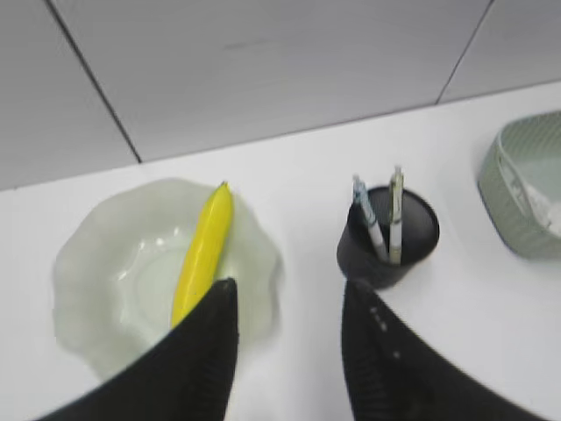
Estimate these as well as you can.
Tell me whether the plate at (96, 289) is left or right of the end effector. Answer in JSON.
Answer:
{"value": "left"}
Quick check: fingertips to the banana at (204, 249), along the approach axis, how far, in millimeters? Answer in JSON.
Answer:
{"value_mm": 280}
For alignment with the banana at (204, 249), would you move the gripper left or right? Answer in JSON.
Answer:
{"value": "left"}
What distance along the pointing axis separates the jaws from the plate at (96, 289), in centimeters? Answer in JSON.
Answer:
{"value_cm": 28.0}
